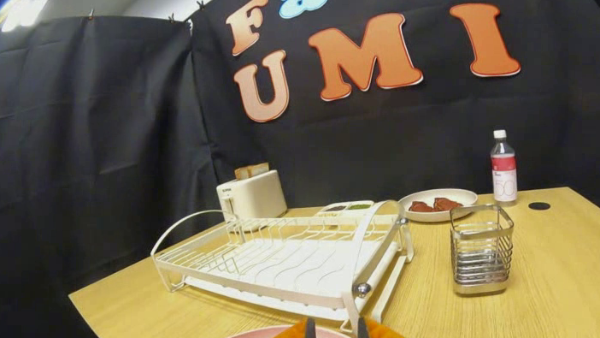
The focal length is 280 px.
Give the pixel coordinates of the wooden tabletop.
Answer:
[587,306]

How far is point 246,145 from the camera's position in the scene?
44.82 inches

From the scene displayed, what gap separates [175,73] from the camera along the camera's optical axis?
47.80 inches

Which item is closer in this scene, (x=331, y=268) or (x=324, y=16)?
(x=331, y=268)

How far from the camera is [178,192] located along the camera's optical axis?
113.3 cm

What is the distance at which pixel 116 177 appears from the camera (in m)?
0.95

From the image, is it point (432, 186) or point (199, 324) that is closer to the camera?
point (199, 324)

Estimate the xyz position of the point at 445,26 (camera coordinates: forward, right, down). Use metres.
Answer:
(0.641, 0.402, -0.502)

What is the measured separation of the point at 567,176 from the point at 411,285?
64.1 centimetres

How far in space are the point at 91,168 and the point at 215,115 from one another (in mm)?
612

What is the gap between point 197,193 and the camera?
1165mm

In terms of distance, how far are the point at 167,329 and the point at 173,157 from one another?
97.3 centimetres

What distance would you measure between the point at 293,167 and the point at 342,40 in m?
0.54

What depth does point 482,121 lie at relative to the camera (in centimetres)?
63.8

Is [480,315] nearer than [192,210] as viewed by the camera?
Yes

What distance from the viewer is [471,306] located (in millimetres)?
223

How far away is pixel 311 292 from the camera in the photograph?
0.24 meters

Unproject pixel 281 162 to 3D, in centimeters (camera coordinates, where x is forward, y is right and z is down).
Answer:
(104.7, -6.9, -3.0)
